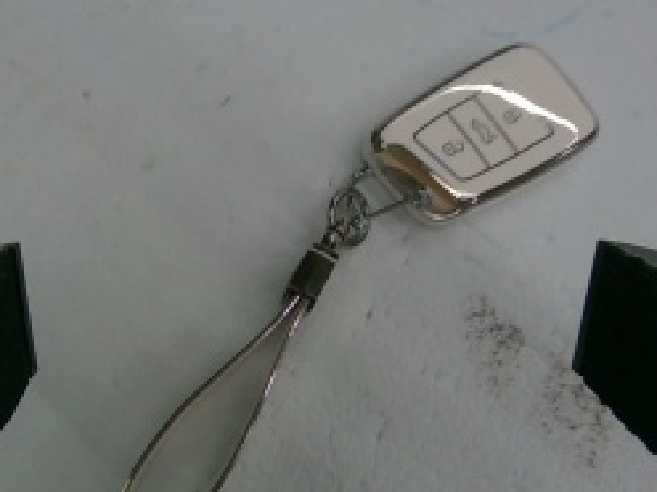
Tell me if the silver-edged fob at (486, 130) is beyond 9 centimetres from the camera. yep
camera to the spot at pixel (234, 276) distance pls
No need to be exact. 17 centimetres
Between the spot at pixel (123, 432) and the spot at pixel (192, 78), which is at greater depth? the spot at pixel (192, 78)
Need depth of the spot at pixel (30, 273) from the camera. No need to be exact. 15 centimetres
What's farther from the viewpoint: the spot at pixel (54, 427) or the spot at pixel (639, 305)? the spot at pixel (54, 427)
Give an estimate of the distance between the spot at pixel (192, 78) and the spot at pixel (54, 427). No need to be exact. 11 centimetres
